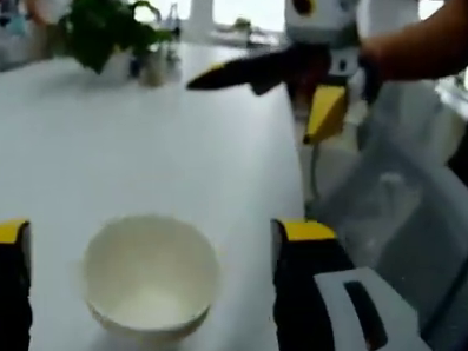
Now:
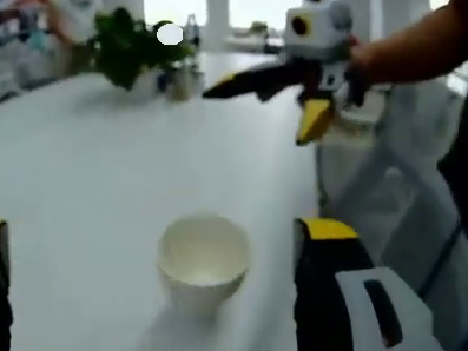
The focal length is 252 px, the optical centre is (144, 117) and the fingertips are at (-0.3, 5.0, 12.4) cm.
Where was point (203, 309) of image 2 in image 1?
[151, 347]
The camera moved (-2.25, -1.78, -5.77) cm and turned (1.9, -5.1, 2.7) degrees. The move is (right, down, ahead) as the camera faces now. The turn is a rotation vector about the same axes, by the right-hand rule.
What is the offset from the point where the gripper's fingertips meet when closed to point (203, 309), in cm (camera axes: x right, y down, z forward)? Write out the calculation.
Match in image 1: (151, 347)
Lens distortion: too large to triangulate
Depth ≈ 16.0 cm
Right of the camera ≈ 4.9 cm
Down from the camera ≈ 16.0 cm
From the fingertips = (right, down, depth) − fingertips = (4.9, 16.0, 16.0) − (-0.3, 5.0, 12.4) = (5.2, 11.0, 3.6) cm
Between the fingers? no
